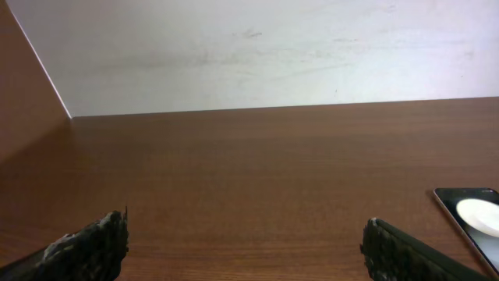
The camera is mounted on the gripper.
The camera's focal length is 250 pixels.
Are the gripper fingertips closer than 200 mm to the phone seen at (484,242)? True or false?
Answer:
False.
